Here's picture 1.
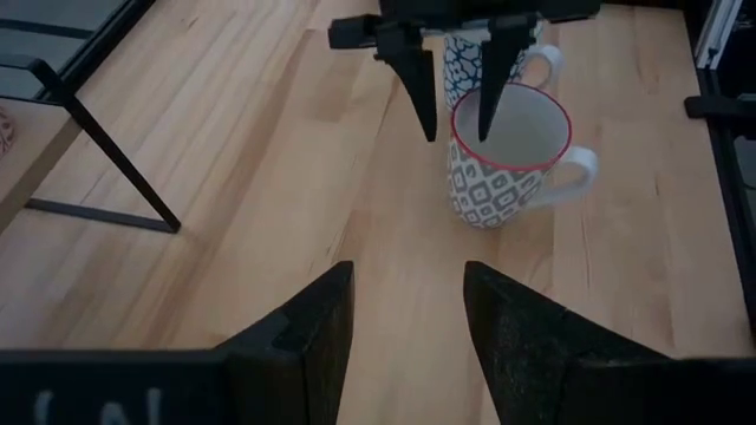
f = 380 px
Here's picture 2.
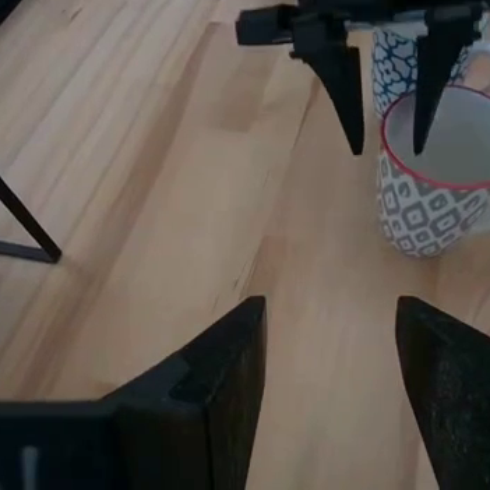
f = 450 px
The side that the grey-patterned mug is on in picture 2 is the right.
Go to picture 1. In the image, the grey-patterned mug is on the right.
